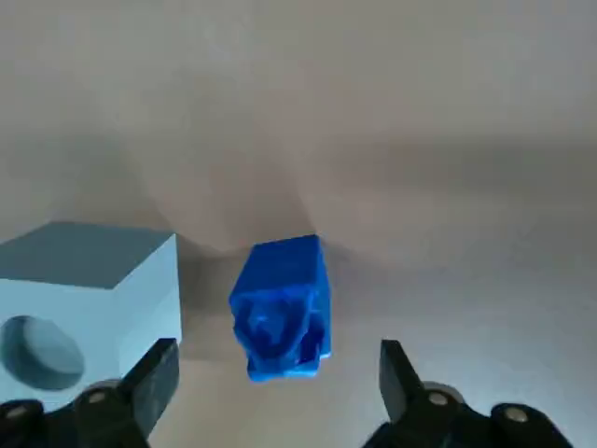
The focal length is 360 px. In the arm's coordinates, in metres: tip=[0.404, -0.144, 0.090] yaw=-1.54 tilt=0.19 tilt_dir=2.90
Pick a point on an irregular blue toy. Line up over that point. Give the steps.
Irregular blue toy: pixel (281, 294)
Spot straight below the gripper: (285, 320)
Offset right in the picture ≈ -0.003 m
Offset up in the picture ≈ 0.009 m
Picture right, in the arm's axes = (cos(yaw), sin(yaw)) = (cos(-1.54), sin(-1.54)) = (0.031, -1.000)
Picture up, in the arm's axes = (-sin(yaw), cos(yaw)) = (1.000, 0.031)
Move = offset right × picture right + offset up × picture up = -0.003 × (0.031, -1.000) + 0.009 × (1.000, 0.031) = (0.009, 0.003) m
New position = tip + move = (0.404, -0.144) + (0.009, 0.003) = (0.413, -0.141) m
Distance to move = √(0.009² + 0.003²) = 0.009 m
Already lined up (within 0.02 m)? 0.009 < 0.02, so yes
